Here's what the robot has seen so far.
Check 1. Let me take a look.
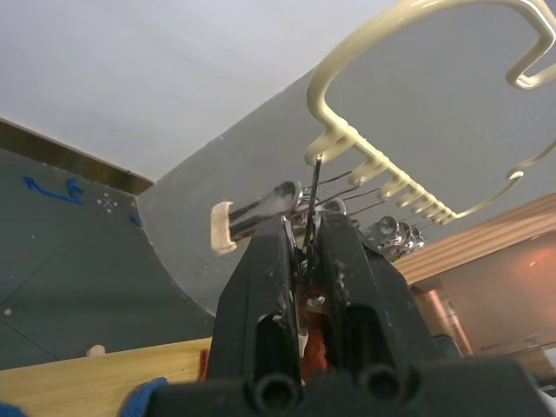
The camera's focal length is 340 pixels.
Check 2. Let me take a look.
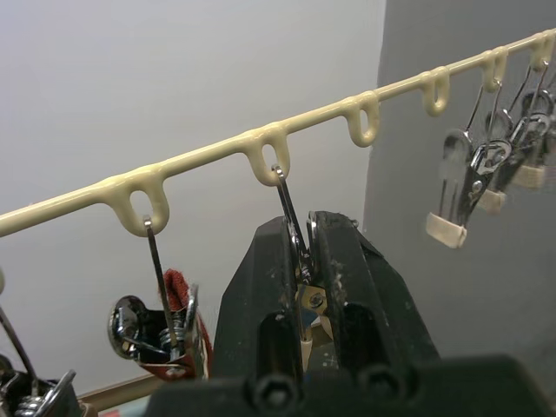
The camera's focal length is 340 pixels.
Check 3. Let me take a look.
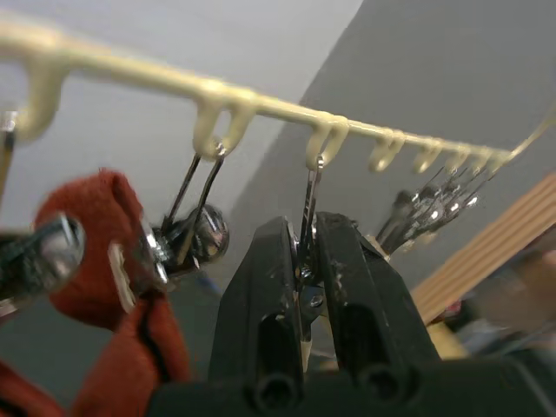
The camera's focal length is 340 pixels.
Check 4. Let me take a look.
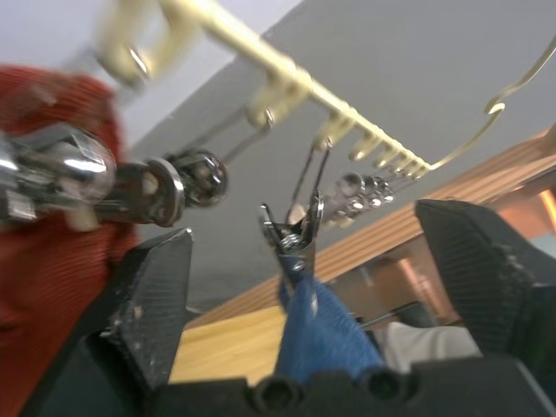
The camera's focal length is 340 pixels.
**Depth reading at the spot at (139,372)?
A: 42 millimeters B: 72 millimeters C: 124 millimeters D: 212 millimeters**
B: 72 millimeters

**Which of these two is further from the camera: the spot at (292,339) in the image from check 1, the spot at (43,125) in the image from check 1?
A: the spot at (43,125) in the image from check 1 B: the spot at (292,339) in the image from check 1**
A: the spot at (43,125) in the image from check 1

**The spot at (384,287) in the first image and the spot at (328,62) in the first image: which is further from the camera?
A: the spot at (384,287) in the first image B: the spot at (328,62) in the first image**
B: the spot at (328,62) in the first image

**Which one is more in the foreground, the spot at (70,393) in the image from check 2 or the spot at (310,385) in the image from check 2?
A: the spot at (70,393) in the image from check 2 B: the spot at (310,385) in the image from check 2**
B: the spot at (310,385) in the image from check 2

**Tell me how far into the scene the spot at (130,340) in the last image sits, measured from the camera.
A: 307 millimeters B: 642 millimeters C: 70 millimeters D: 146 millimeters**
C: 70 millimeters

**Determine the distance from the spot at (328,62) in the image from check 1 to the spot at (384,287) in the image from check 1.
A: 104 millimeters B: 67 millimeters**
B: 67 millimeters

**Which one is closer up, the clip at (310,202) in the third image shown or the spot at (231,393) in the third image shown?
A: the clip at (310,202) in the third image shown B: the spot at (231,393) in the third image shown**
B: the spot at (231,393) in the third image shown

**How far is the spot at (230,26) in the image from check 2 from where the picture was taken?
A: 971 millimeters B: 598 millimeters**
B: 598 millimeters

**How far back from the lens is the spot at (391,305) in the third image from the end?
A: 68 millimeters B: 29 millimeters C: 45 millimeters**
A: 68 millimeters

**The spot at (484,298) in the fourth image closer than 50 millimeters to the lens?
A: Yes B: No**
B: No

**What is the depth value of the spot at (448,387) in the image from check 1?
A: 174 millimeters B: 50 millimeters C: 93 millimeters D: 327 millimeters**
B: 50 millimeters

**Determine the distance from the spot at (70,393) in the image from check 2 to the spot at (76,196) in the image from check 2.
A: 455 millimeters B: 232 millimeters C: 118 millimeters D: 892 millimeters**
C: 118 millimeters

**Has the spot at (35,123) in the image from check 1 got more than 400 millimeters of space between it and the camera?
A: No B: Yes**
B: Yes

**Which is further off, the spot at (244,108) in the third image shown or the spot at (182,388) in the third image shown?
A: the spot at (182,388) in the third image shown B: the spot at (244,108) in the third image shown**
B: the spot at (244,108) in the third image shown

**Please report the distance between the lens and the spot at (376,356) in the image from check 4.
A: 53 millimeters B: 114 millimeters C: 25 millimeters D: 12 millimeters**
B: 114 millimeters

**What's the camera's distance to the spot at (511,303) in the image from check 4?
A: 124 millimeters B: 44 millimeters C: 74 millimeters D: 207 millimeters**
C: 74 millimeters

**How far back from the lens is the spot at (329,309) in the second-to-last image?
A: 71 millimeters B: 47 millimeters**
A: 71 millimeters

